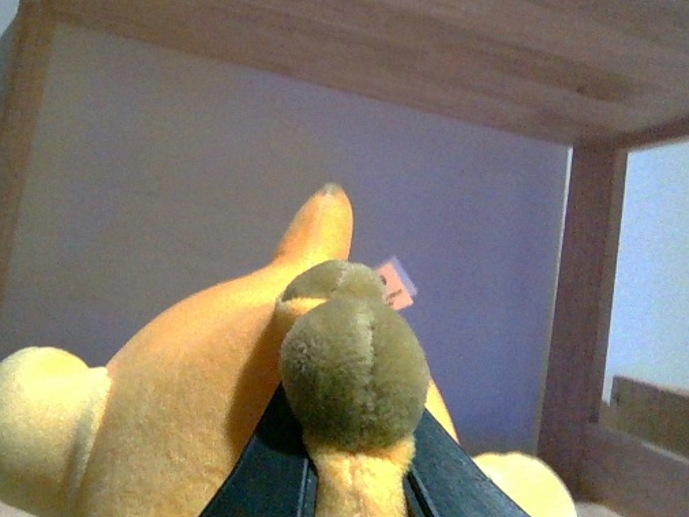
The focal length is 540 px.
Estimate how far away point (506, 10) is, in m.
0.352
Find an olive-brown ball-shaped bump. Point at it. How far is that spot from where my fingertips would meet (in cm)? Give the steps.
Where the fingertips would meet: at (328, 353), depth: about 10.0 cm
Olive-brown ball-shaped bump: at (355, 370), depth: about 7.1 cm
Forward = object depth - fingertip depth = 7.1 - 10.0 = -2.9 cm
Right of the fingertips: about 0.1 cm
Down from the fingertips: about -0.4 cm
Total distance = sqrt(forward^2 + right^2 + down^2) = sqrt((-2.9)^2 + 0.1^2 + (-0.4)^2) = 2.9 cm
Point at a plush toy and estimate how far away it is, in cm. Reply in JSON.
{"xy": [115, 452], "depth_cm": 12.5}
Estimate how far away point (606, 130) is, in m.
0.554
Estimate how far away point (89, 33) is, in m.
0.481
